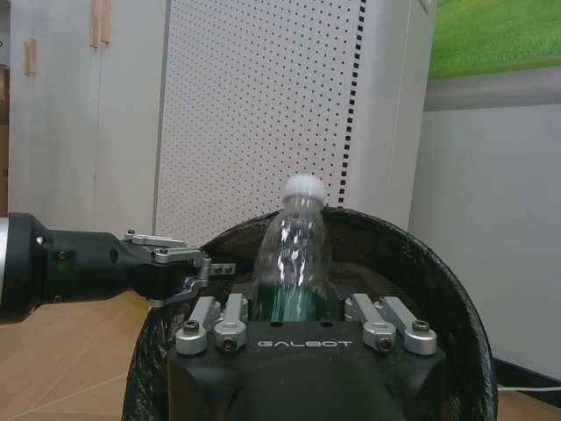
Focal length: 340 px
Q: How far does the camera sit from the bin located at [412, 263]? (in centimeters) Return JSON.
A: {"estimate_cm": 25.0}
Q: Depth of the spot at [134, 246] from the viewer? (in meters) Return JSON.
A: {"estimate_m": 0.257}
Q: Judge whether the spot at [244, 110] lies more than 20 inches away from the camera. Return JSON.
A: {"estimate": true}
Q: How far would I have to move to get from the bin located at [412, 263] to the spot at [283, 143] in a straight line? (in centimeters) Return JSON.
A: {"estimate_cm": 39.5}
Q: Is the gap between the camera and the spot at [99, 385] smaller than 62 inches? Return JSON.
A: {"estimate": true}
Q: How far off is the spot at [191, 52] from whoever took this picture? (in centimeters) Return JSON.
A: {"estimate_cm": 76.5}
